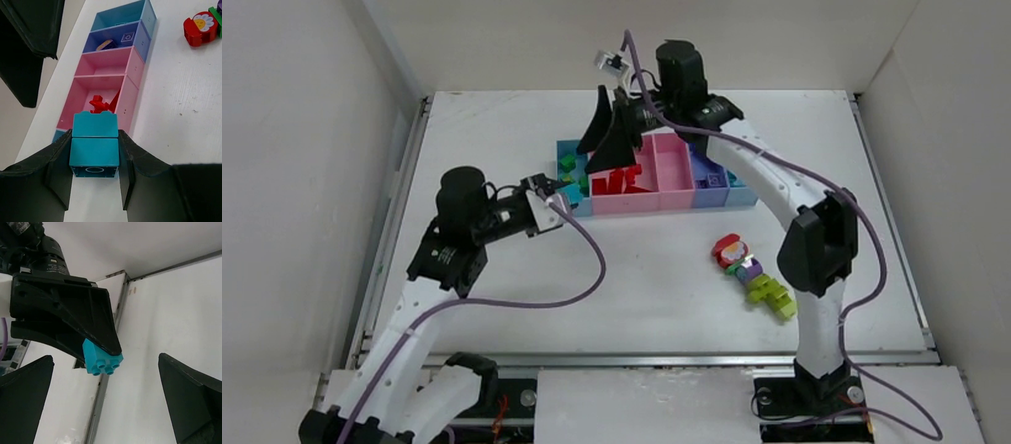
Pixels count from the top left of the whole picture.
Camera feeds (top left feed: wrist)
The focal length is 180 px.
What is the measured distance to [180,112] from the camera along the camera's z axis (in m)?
0.385

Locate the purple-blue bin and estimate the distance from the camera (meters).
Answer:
[140, 44], 0.452 meters

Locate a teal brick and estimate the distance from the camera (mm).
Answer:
[93, 145], 118 mm

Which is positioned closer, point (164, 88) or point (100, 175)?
point (100, 175)

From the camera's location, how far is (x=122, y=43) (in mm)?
485

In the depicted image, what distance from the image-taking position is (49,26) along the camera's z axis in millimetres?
95

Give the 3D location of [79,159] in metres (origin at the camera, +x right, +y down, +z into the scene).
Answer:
(-0.020, 0.031, 0.113)

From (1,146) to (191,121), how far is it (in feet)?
1.806

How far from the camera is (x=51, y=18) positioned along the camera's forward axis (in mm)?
96

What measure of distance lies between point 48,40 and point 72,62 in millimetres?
575

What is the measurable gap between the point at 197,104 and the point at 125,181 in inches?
13.16

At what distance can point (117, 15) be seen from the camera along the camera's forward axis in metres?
0.536

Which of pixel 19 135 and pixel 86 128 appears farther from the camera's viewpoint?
pixel 19 135

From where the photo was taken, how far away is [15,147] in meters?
0.596

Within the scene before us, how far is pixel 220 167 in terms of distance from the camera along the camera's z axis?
0.110 ft

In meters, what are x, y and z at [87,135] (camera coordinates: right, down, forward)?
(-0.016, 0.016, 0.121)

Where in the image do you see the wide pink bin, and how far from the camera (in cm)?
(128, 99), 41.8 cm

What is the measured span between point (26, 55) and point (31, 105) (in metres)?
0.047

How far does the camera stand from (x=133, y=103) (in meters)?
0.440

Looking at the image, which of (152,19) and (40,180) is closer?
(40,180)
